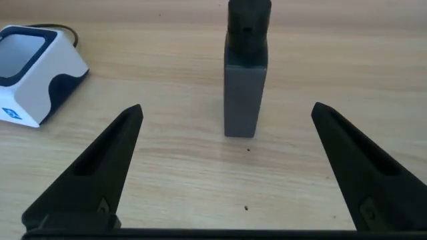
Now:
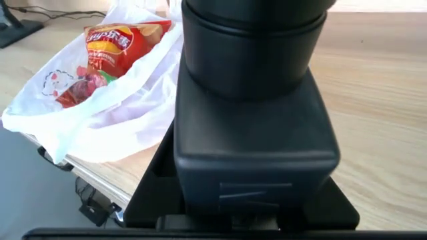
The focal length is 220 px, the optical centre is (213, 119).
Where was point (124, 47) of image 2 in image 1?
out of view
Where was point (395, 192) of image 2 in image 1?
[151, 139]
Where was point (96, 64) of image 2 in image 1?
out of view
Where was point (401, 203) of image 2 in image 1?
[154, 147]
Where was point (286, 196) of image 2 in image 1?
on the gripper
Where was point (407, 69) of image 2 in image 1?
[192, 34]
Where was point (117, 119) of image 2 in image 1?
out of view
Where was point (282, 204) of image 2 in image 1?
on the gripper
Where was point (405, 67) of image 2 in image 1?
[192, 33]
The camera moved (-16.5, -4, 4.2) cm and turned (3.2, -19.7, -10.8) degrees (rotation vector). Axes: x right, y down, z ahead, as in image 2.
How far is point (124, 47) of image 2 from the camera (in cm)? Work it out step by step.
Same point in image 1: out of view, so can't triangulate
Depth by eye: about 34.9 cm
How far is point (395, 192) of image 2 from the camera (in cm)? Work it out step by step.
Same point in image 1: (151, 139)
Lens distortion: small
Corrected for the turn = (151, 139) rotated by (-3.2, 19.7, 10.8) degrees = (224, 146)
Parallax in x = 224 - 395 = -171 px
Pixels from centre = 224 - 213 = 11 px
Depth = (focal length * move right - pixels from centre * move ahead) / parallax = (220 * (-16.5) - 11 * 4.2) / (-171) = (-3630 - 46.2) / (-171) = -3676.2 / (-171) = 21.5 cm
